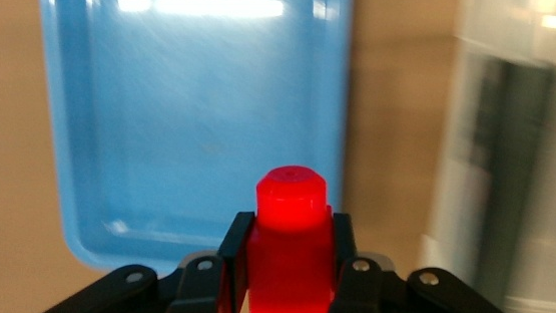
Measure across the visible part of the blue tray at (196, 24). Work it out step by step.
Real size ~ 26.2 cm
Opposite edges: (49, 87), (345, 93)
Size in the image = sqrt((345 - 49)**2 + (93 - 87)**2) = 296 px
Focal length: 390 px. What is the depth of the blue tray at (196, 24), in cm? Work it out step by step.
Depth = focal length * real size / size in the image = 390 * 26.2 / 296 = 34.5 cm
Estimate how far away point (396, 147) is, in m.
0.358
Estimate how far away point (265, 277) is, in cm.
13.6
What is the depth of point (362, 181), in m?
0.367
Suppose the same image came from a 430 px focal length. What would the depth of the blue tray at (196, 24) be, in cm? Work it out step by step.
Depth = focal length * real size / size in the image = 430 * 26.2 / 296 = 38.1 cm
